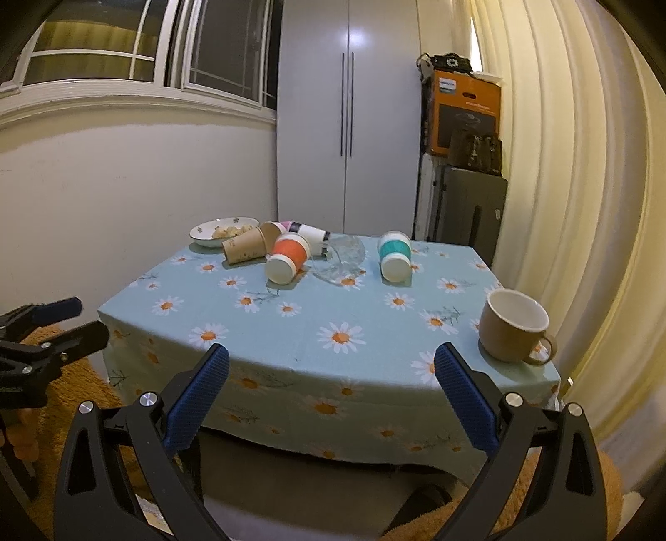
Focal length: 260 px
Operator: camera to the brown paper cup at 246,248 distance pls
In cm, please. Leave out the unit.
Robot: 52.5
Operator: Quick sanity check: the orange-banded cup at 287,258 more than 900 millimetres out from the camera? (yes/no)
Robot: no
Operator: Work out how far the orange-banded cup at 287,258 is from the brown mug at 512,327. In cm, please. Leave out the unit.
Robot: 36.8
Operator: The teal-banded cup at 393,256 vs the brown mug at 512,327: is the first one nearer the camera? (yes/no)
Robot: no
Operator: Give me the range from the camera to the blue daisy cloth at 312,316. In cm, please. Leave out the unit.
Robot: 38.1
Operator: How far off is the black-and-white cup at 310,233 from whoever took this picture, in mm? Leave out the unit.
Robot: 559
